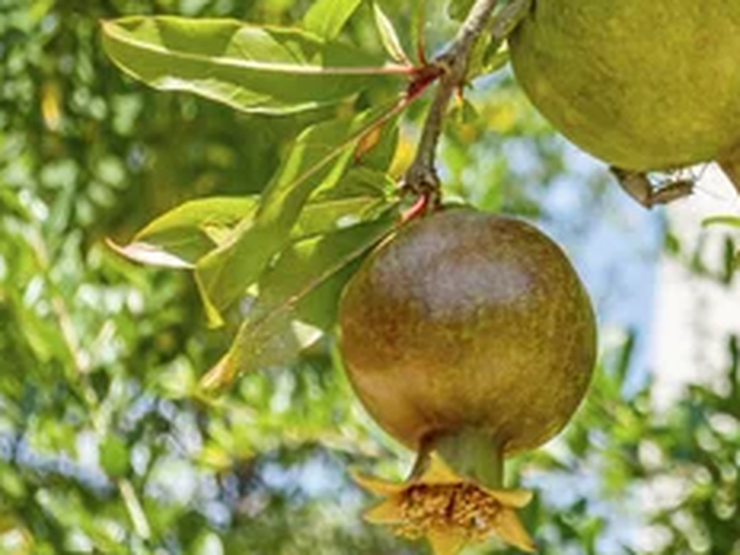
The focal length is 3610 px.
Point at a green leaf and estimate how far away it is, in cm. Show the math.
Position in the image: (240, 62)
Edges: (103, 43), (397, 81)
Size in pixels = √((397 − 103)² + (81 − 43)²) = 296 px
True size ≈ 6.4 cm
Distance = focal length × true size / size in pixels = 3610 × 6.4 / 296 = 78.1 cm
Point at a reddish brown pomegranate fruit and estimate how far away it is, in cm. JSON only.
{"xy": [467, 368], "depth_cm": 75.7}
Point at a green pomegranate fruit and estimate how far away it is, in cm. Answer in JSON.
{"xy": [680, 30], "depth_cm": 76.6}
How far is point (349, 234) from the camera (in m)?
0.800
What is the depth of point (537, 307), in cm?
76.5
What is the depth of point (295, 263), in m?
0.794
